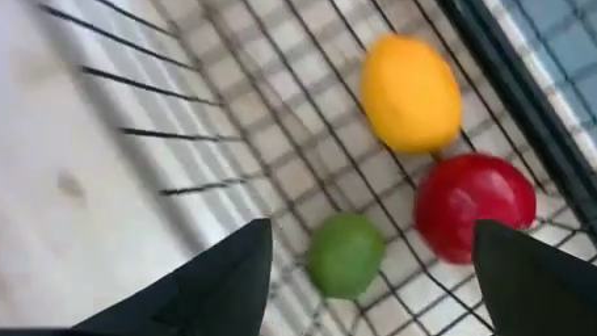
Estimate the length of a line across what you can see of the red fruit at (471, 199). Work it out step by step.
True span ≈ 6.6 cm
Edges: (419, 231), (519, 172)
Span in the image = √((519 − 419)² + (231 − 172)²) = 116 px
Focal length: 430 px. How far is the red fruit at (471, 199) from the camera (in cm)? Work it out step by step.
Depth = focal length × true span / span in the image = 430 × 6.6 / 116 = 24.5 cm
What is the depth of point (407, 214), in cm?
29.1
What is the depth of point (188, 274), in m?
0.07
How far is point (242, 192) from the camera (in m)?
0.28
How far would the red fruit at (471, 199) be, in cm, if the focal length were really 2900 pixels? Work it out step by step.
Depth = focal length × true span / span in the image = 2900 × 6.6 / 116 = 165.0 cm
